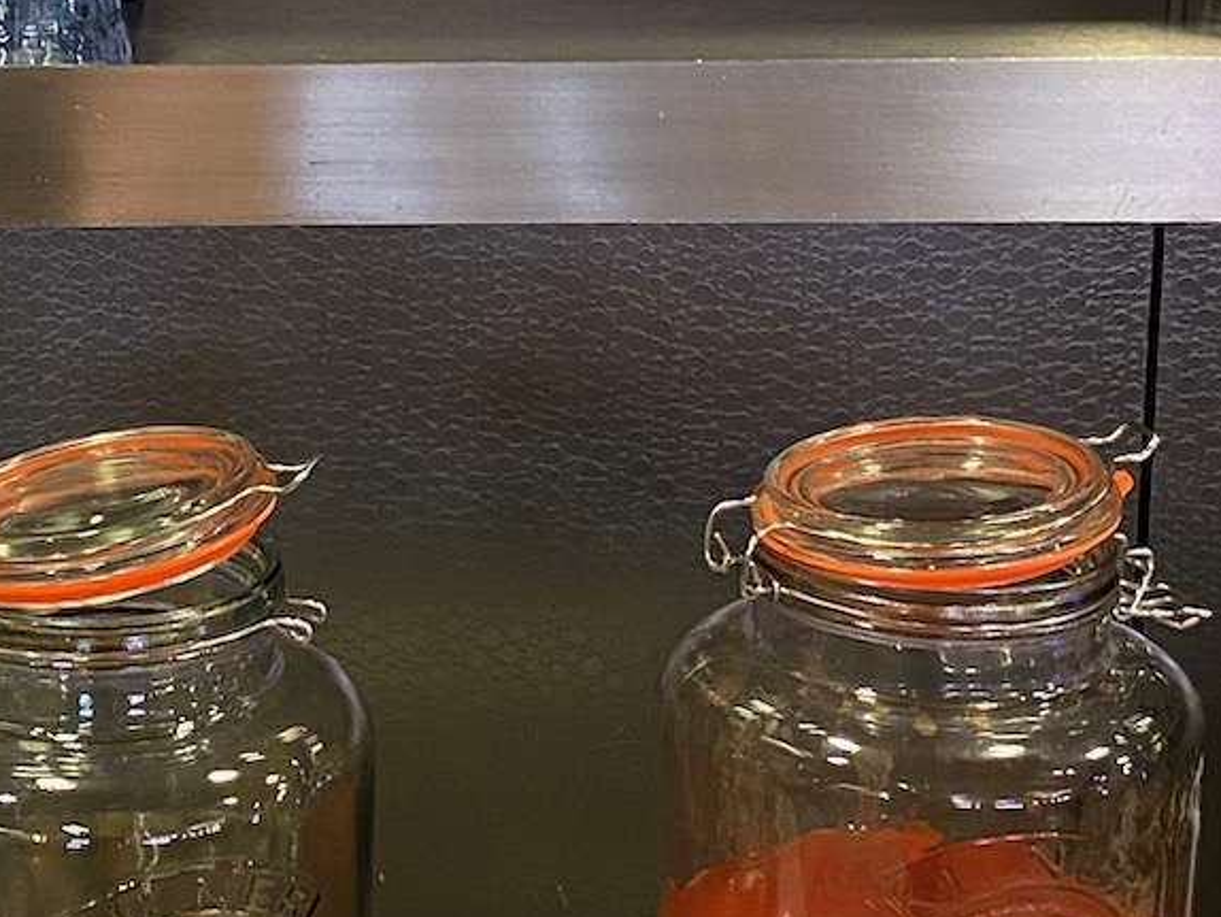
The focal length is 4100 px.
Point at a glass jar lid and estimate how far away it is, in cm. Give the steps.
Pixel: (939, 503)
Endpoints: (713, 541), (1126, 494)
Span in pixels = sqrt((1126 - 713)^2 + (541 - 494)^2) = 416 px
True span ≈ 13.0 cm
Depth = focal length * true span / span in pixels = 4100 * 13.0 / 416 = 128.1 cm
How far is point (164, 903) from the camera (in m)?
1.29
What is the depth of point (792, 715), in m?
1.31
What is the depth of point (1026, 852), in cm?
128.6
